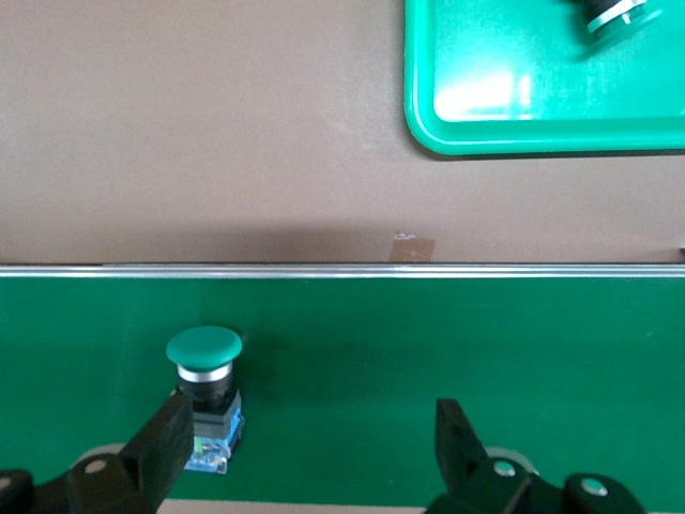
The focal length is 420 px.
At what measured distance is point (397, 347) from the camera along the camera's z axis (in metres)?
0.235

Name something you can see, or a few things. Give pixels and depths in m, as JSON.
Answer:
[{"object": "green button", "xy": [204, 379], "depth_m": 0.215}, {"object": "green tray", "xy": [514, 119], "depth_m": 0.274}]

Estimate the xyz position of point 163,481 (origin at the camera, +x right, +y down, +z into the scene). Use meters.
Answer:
(-0.056, 0.068, 0.126)

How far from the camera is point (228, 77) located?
278 mm

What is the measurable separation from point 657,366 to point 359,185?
209 millimetres

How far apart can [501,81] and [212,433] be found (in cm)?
27.6

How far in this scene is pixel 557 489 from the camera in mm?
103

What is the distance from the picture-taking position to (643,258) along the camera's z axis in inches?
11.41

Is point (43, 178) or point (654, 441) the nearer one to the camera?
point (654, 441)

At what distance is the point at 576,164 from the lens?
0.915 feet

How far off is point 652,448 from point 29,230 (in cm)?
44.3

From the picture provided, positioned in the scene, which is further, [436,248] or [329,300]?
[436,248]

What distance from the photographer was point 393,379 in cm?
24.0

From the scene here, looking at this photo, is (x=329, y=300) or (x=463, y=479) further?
(x=329, y=300)

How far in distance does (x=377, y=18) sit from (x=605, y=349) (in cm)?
24.4

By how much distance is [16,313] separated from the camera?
0.793 feet

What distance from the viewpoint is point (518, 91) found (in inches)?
10.66

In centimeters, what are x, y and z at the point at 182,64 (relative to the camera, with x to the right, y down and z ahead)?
(-11.0, -13.1, 27.8)
